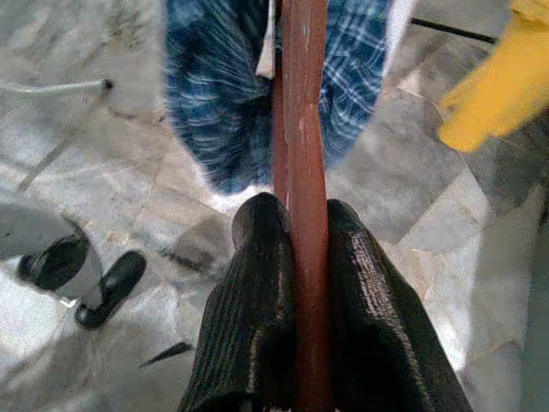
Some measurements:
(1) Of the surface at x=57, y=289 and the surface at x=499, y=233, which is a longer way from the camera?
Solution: The surface at x=499, y=233
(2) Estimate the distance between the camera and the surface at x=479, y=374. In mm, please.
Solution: About 736 mm
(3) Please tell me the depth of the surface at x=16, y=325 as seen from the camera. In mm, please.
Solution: About 735 mm
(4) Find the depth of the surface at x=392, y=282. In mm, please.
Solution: About 63 mm
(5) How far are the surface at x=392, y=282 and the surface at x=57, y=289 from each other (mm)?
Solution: About 553 mm
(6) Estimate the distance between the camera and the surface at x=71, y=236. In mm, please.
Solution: About 478 mm
